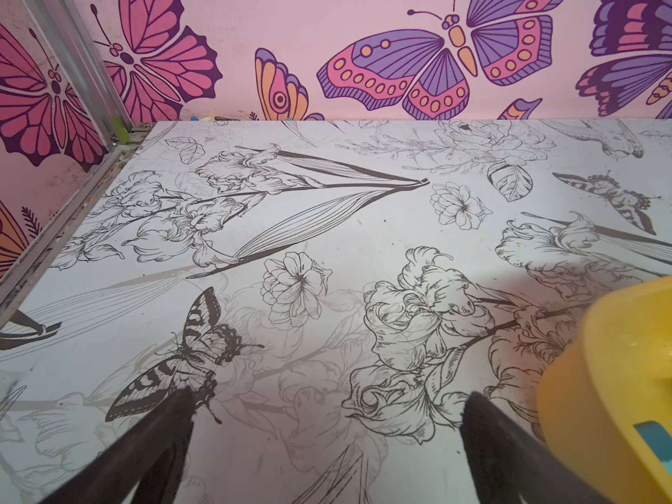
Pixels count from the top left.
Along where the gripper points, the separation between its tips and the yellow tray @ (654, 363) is seven centimetres.
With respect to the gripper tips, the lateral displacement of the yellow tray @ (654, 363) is twenty centimetres right.
